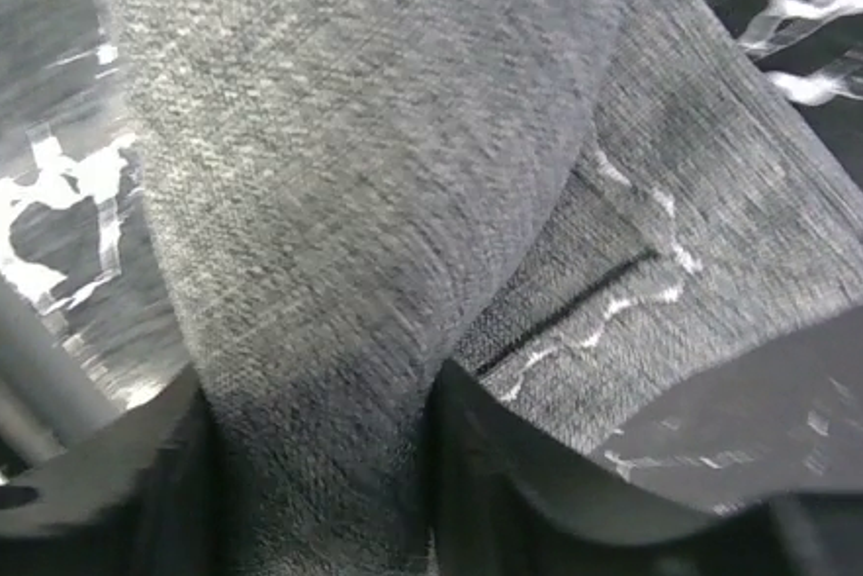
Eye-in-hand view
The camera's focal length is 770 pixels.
gap fingertips the cloth seen at (445,114) - 7 cm
